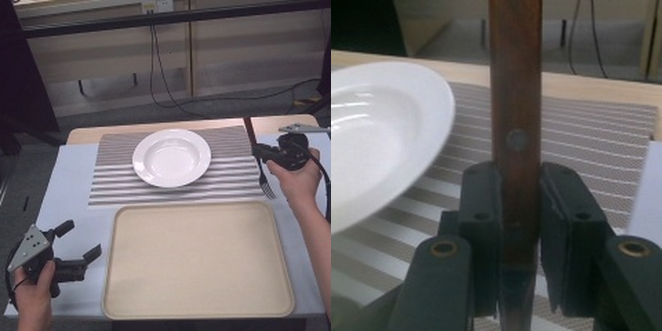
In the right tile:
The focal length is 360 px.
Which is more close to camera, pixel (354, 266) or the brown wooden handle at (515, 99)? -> I'd say the brown wooden handle at (515, 99).
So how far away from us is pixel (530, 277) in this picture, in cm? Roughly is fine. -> Roughly 9 centimeters from the viewpoint.
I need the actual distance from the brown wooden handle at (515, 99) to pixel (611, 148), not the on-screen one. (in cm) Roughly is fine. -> Close to 19 centimeters.
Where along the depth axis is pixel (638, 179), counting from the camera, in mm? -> 237 millimeters, roughly.
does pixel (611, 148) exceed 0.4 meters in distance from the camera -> No
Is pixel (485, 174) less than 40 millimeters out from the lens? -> No
